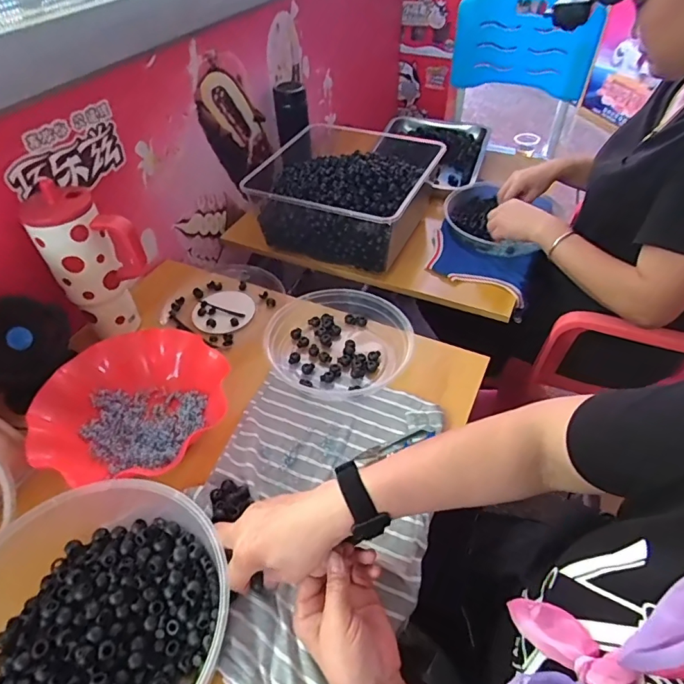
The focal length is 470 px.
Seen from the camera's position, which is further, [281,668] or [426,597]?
[426,597]

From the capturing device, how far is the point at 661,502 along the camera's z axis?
0.941 ft

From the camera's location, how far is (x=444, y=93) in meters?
1.649

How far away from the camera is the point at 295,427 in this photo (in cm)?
59.8

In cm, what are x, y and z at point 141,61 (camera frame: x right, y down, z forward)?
(-29.8, -41.7, 70.0)

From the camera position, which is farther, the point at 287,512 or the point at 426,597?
the point at 426,597

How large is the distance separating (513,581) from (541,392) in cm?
57.3

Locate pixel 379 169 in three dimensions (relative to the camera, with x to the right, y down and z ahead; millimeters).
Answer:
(69, -316, 865)

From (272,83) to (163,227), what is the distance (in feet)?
1.444

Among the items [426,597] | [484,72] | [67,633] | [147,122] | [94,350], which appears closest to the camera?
[67,633]

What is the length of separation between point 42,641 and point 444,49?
1.808 meters

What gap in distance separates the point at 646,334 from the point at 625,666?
25.23 inches

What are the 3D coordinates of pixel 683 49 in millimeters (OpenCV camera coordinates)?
(552, -473, 761)

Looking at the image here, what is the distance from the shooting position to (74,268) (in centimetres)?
61.1

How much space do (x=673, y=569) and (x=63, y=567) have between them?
488mm

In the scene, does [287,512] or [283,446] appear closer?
[287,512]

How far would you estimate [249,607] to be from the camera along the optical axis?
454 mm

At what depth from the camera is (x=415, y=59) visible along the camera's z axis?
5.311ft

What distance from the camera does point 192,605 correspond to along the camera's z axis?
424mm

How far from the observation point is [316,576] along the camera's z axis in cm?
43.5

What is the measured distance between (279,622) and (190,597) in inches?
3.44

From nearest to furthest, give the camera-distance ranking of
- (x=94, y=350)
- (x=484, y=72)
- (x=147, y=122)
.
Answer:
(x=94, y=350)
(x=147, y=122)
(x=484, y=72)

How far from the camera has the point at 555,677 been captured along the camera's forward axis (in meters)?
0.269
